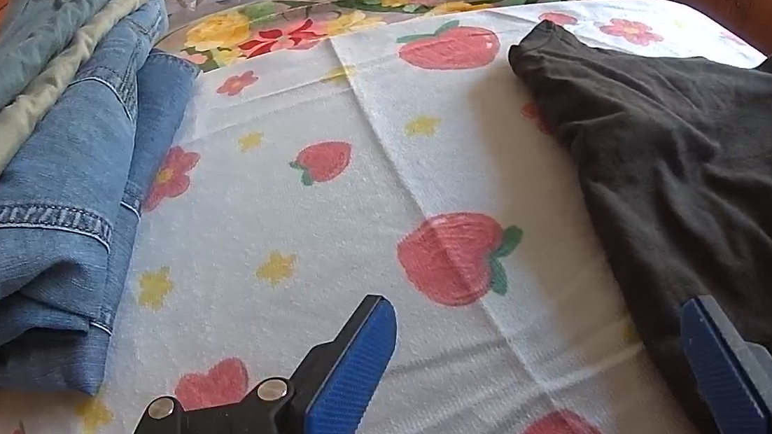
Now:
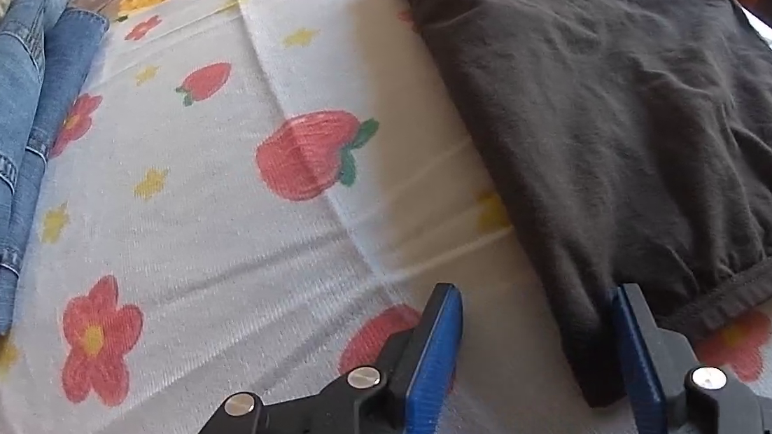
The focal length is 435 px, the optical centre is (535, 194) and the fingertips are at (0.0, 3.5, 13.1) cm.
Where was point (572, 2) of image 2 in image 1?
[688, 98]
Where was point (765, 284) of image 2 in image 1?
out of view
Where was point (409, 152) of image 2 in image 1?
[558, 264]
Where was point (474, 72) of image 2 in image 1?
[608, 179]
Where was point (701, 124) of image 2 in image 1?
out of view
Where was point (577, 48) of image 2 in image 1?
[697, 154]
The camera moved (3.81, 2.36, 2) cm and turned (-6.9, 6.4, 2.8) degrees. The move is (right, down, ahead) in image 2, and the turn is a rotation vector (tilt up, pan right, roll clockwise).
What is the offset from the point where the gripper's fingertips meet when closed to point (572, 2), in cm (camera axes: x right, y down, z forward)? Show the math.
Same point in image 1: (688, 98)
Lens distortion: too large to triangulate
Estimated depth ≈ 23.0 cm
Right of the camera ≈ 2.1 cm
Down from the camera ≈ -10.9 cm
Offset = (right, down, depth) - fingertips = (2.1, -10.9, 23.0) - (0.0, 3.5, 13.1) = (2.1, -14.4, 9.9) cm
If I closed now, would that point be between the fingertips? no
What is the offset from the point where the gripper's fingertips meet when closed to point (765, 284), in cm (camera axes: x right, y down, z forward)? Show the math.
Same point in image 1: out of view, so can't triangulate
Estimated depth ≈ 13.9 cm
Right of the camera ≈ 8.3 cm
Down from the camera ≈ 3.2 cm
Offset = (right, down, depth) - fingertips = (8.3, 3.2, 13.9) - (0.0, 3.5, 13.1) = (8.3, -0.3, 0.8) cm
If I closed now, would that point be between the fingertips? no
